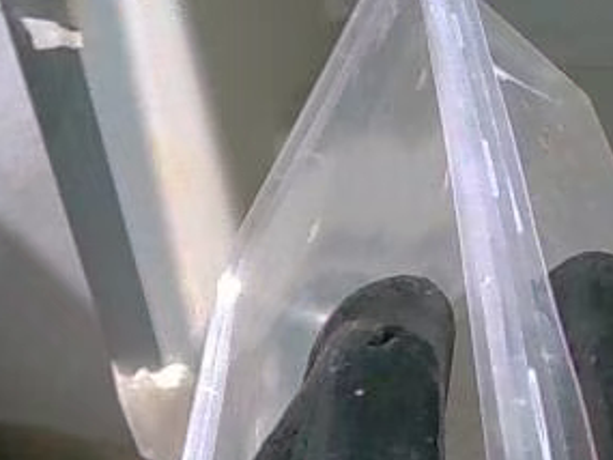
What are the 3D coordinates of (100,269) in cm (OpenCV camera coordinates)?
(-5.8, 1.1, 26.0)

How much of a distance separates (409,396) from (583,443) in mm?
15

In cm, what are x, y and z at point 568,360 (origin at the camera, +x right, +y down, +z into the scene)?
(2.4, 1.2, 7.7)

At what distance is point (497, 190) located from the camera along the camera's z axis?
9.5 cm

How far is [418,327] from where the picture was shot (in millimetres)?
78

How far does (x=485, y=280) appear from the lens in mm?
86

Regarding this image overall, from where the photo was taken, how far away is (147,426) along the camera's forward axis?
286 mm

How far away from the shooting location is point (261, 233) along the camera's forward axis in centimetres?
23.5

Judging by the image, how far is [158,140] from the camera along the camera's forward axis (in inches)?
9.59

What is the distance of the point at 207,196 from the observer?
268 mm

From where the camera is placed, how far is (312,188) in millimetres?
215

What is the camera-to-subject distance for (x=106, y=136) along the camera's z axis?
0.237 metres

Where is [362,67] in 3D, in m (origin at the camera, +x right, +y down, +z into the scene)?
(0.012, -0.035, 0.192)

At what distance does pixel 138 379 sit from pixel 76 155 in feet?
0.250
